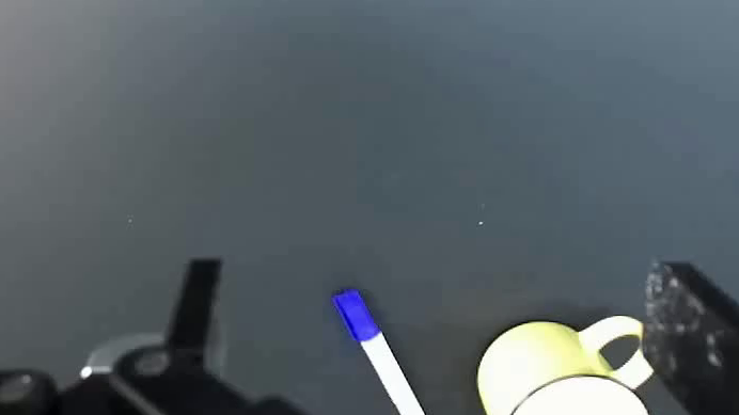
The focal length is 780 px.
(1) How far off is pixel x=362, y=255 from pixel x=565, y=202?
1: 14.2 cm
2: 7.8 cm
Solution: 1
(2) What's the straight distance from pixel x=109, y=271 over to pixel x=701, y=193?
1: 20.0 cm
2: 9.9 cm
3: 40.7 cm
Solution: 3
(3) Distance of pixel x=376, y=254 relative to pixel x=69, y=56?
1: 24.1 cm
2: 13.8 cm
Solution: 1
